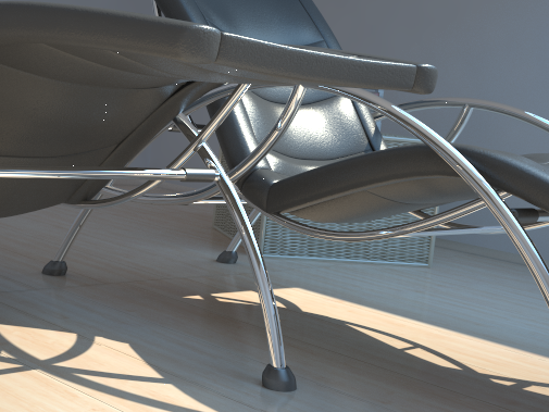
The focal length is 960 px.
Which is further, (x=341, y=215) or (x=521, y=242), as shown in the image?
(x=341, y=215)

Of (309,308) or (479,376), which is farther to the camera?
(309,308)

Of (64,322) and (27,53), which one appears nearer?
(27,53)

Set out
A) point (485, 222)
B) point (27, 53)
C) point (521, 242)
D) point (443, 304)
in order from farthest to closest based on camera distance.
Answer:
point (485, 222) > point (443, 304) > point (521, 242) > point (27, 53)

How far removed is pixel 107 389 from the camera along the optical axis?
1.91 m

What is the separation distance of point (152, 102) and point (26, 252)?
136 cm

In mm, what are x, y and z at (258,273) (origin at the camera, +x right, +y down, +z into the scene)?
(-36, 145, 2089)

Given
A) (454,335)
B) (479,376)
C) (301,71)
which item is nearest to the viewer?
(301,71)

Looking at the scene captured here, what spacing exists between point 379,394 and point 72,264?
1.38 metres

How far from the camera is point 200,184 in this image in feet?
18.7

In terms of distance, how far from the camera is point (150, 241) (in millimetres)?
3798

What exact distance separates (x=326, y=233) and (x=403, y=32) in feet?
8.65

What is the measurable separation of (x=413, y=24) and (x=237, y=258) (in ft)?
5.88

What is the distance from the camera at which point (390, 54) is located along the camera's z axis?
4.79 meters

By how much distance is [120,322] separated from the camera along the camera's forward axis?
2.46 m

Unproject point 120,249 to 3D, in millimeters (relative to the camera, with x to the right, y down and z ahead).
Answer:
(-570, 160, 3543)

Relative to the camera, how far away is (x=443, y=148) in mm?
2026

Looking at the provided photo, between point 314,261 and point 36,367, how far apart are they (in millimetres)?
1905

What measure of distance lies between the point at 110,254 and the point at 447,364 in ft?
4.67

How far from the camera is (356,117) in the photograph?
2.97m

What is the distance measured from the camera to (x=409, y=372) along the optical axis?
2.31m

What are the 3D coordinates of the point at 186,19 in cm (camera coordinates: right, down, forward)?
(-24, -52, 263)

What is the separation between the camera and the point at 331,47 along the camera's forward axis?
10.1 feet
